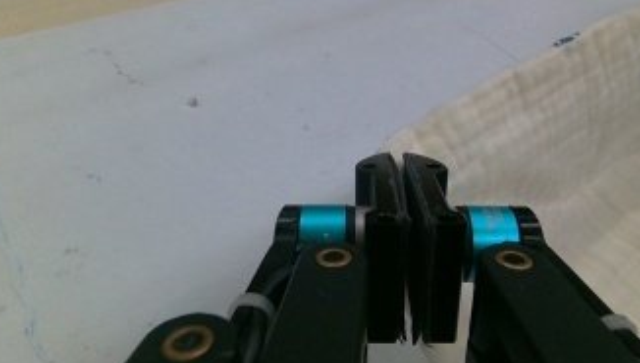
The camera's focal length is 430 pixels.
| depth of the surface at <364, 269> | 6.9cm. |
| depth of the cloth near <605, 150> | 20.7cm. |
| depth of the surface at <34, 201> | 18.0cm. |
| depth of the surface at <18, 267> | 16.3cm. |
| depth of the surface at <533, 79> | 17.5cm. |
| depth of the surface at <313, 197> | 19.1cm. |
